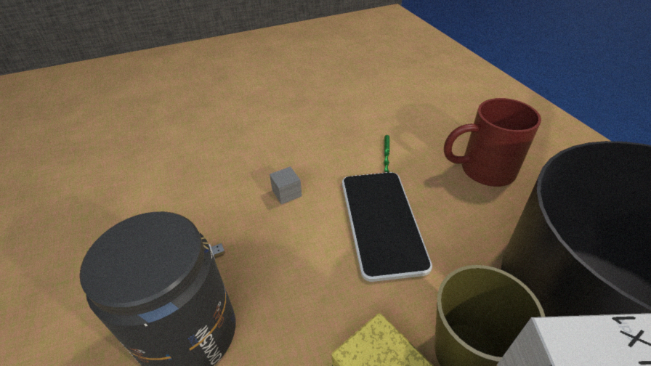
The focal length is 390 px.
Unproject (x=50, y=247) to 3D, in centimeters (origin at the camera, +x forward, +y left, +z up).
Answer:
(44.3, 31.5, -7.4)

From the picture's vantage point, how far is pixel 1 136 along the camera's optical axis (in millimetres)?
600

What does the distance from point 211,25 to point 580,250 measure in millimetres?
781

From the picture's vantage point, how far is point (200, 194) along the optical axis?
499 mm

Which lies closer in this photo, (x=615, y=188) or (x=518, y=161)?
(x=615, y=188)

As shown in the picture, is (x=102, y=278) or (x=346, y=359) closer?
(x=102, y=278)

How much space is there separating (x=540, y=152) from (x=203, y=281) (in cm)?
48.6

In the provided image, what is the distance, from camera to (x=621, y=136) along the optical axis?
6.805 feet

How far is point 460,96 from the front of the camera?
0.65 m

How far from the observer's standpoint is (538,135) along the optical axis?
573mm

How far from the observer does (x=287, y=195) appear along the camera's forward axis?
479 mm

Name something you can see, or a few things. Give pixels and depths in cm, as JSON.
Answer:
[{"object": "block", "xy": [285, 185], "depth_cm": 46.7}, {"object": "jar", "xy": [160, 291], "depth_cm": 25.4}, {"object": "phone", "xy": [384, 228], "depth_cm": 44.2}]

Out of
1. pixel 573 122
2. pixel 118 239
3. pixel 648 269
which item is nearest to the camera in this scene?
pixel 118 239

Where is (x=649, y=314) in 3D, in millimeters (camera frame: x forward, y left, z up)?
(176, -147, -60)

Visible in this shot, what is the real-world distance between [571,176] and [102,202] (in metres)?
0.55

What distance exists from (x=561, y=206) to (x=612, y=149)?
8.1 cm

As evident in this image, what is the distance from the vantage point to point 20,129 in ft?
2.01

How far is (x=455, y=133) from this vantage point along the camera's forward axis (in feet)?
1.54
